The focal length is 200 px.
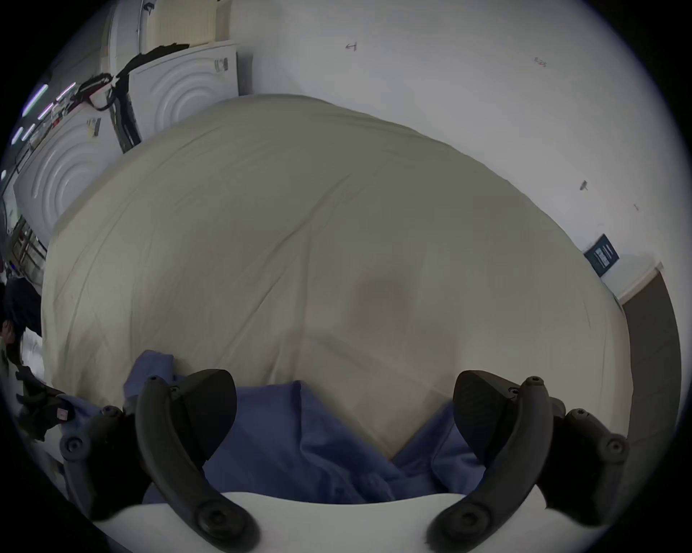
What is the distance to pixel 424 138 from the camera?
0.48 m

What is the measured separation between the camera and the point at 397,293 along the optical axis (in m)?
0.18

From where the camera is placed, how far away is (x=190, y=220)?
7.83 inches

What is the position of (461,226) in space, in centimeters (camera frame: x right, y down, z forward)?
(16.4, -7.1, 25.7)

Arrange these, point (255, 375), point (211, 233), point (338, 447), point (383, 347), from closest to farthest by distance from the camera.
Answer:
1. point (338, 447)
2. point (255, 375)
3. point (383, 347)
4. point (211, 233)

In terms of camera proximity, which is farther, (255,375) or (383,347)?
(383,347)

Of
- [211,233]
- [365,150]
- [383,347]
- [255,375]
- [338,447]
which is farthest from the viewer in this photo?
[365,150]

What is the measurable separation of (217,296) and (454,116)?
806mm

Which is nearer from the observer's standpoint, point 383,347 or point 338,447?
point 338,447

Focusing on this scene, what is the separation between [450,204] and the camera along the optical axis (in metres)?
0.28

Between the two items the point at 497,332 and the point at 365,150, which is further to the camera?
the point at 365,150

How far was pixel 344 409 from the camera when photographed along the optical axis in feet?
0.42

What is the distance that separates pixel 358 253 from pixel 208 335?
157mm

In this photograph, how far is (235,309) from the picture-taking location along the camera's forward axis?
155mm

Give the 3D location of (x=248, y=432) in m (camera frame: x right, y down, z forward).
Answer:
(-0.070, 0.112, 0.107)

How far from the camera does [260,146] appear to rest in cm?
30.8

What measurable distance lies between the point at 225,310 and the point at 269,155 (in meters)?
0.27

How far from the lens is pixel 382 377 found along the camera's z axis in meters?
0.14

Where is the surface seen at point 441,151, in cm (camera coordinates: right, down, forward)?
(25.4, -33.5, 44.1)

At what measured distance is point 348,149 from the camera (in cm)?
33.3

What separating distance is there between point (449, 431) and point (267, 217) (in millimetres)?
275

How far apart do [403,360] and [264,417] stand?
115mm

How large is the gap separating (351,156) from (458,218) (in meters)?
0.20
